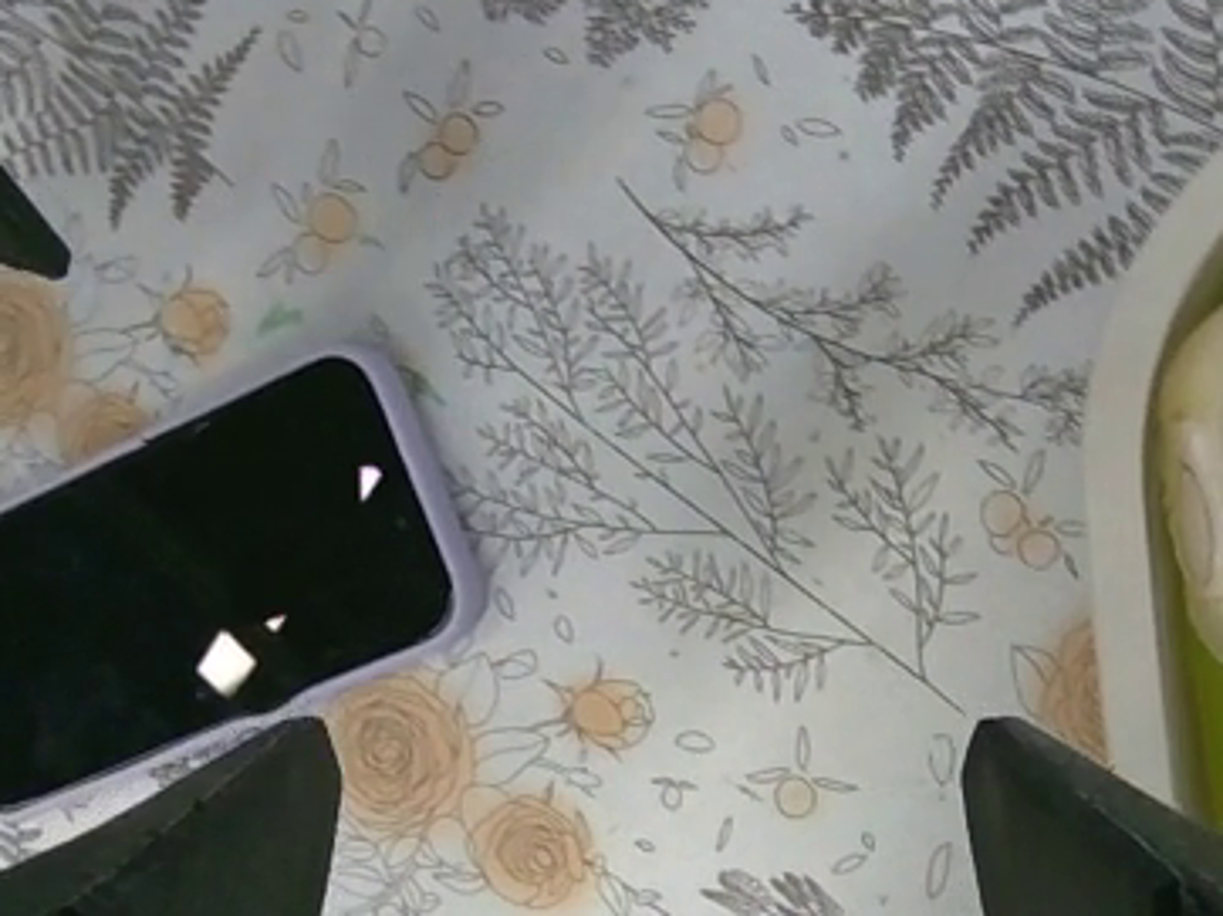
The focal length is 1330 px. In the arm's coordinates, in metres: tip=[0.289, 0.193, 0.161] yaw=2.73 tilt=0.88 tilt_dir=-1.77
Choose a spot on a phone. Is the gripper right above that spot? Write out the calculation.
Phone: at (261, 556)
Going straight down, the gripper lands at: (815, 661)
Gap right in the image ≈ -0.129 m
Gap up in the image ≈ 0.025 m
Image right, in the arm's axes = (cos(yaw), sin(yaw)) = (cos(2.73), sin(2.73)) = (-0.916, 0.400)
Image up, in the arm's axes = (-sin(yaw), cos(yaw)) = (-0.400, -0.916)
Move = gap right × image right + gap up × image up = -0.129 × (-0.916, 0.400) + 0.025 × (-0.400, -0.916) = (0.108, -0.075) m
Target = tip + move = (0.289, 0.193) + (0.108, -0.075) = (0.397, 0.118) m
Distance to move = √(0.108² + (-0.075)²) = 0.131 m
Lined up (within 0.02 m)? 0.131 ≥ 0.02, so no
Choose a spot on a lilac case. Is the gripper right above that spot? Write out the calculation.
Lilac case: at (255, 370)
Going straight down, the gripper lands at: (815, 661)
Gap right in the image ≈ -0.135 m
Gap up in the image ≈ 0.070 m
Image right, in the arm's axes = (cos(yaw), sin(yaw)) = (cos(2.73), sin(2.73)) = (-0.916, 0.400)
Image up, in the arm's axes = (-sin(yaw), cos(yaw)) = (-0.400, -0.916)
Move = gap right × image right + gap up × image up = -0.135 × (-0.916, 0.400) + 0.070 × (-0.400, -0.916) = (0.096, -0.118) m
Target = tip + move = (0.289, 0.193) + (0.096, -0.118) = (0.385, 0.075) m
Distance to move = √(0.096² + (-0.118)²) = 0.152 m
Lined up (within 0.02 m)? 0.152 ≥ 0.02, so no
